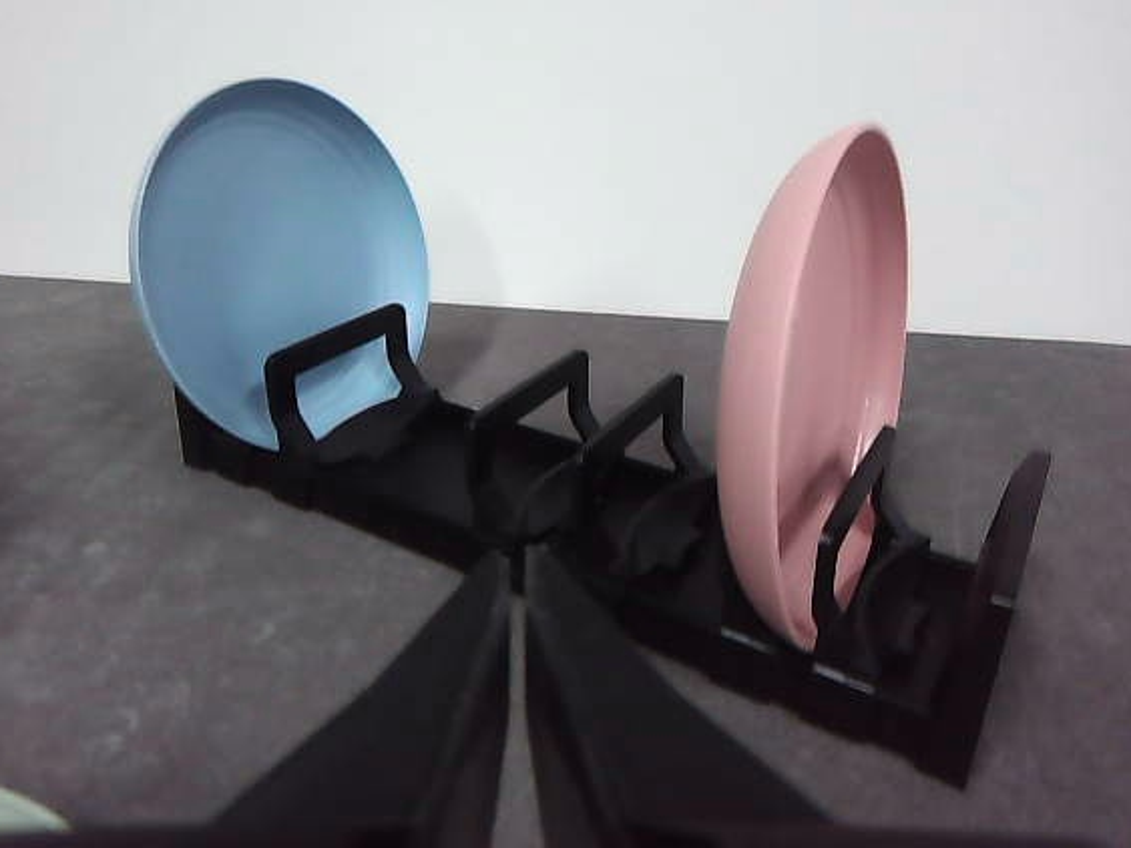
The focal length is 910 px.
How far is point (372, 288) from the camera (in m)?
0.554
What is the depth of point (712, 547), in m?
0.433
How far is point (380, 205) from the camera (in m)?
0.555
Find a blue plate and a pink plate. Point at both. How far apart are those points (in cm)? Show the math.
Blue plate: at (276, 230), depth ≈ 50.7 cm
Pink plate: at (810, 380), depth ≈ 39.3 cm
Difference across the image ≈ 27.3 cm
Depth difference = 50.7 − 39.3 = 11.4 cm
Distance = √(difference across the image² + depth difference²) = √(27.3² + 11.4²) = 29.6 cm
